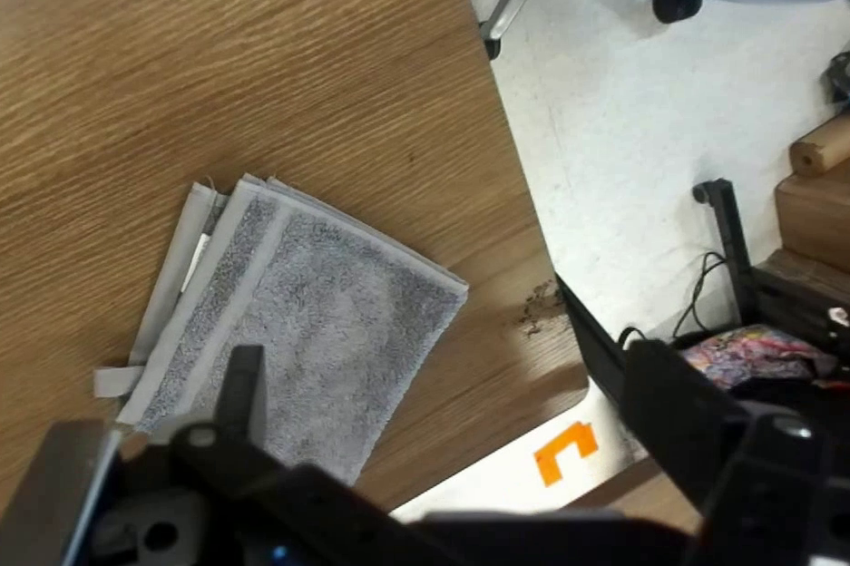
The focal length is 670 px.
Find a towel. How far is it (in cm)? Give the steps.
Location: (309, 288)
Edges: (184, 293), (398, 402)
Apparent size = sqrt((398 - 184)**2 + (402 - 293)**2) = 240 px
Real size ~ 15.5 cm
Distance = focal length * real size / apparent size = 670 * 15.5 / 240 = 43.3 cm
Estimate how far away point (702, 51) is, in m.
1.234
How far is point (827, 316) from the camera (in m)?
1.249
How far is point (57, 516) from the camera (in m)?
0.092
